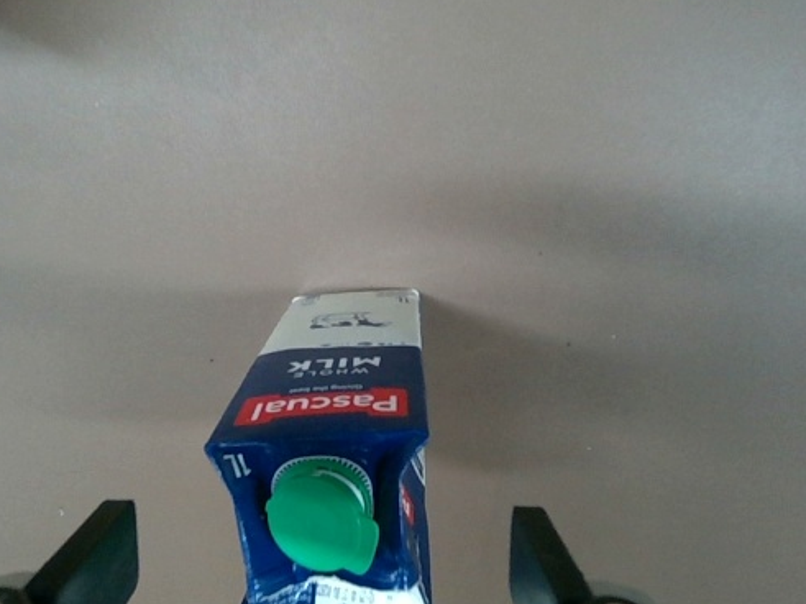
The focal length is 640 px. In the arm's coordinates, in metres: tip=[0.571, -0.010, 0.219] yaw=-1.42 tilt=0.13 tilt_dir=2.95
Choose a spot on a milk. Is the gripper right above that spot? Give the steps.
Milk: pixel (325, 468)
Going straight down, the gripper lands at: (330, 512)
Error right in the image ~ -0.002 m
Error up in the image ~ 0.009 m
Image right, in the arm's axes = (cos(yaw), sin(yaw)) = (cos(-1.42), sin(-1.42)) = (0.150, -0.989)
Image up, in the arm's axes = (-sin(yaw), cos(yaw)) = (0.989, 0.150)
Move = error right * image right + error up * image up = -0.002 * (0.150, -0.989) + 0.009 * (0.989, 0.150) = (0.009, 0.003) m
New position = tip + move = (0.571, -0.010) + (0.009, 0.003) = (0.580, -0.007) m
Length of the move = sqrt(0.009**2 + 0.003**2) = 0.009 m
Lined up (within 0.02 m)? 0.009 < 0.02, so yes
